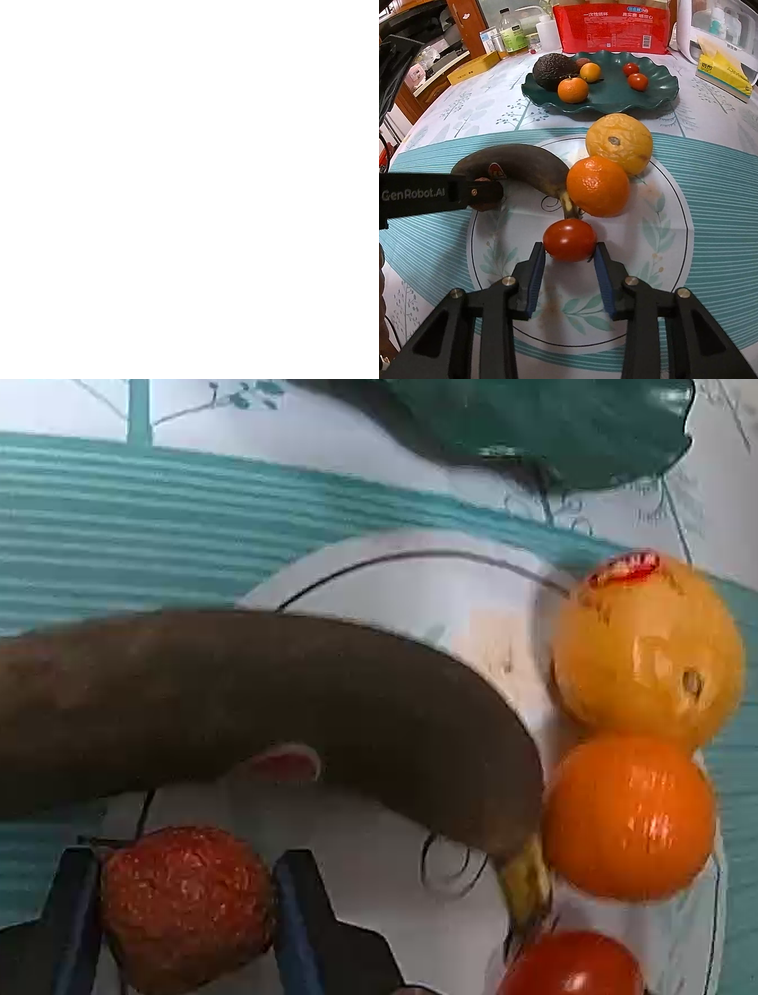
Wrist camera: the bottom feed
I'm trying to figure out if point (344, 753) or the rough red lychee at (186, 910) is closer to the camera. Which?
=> the rough red lychee at (186, 910)
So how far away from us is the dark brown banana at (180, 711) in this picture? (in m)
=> about 0.106 m
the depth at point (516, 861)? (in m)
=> about 0.157 m
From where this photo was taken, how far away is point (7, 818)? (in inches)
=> about 4.0 in
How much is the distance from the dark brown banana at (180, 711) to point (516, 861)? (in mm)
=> about 89 mm
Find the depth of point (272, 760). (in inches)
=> about 4.6 in
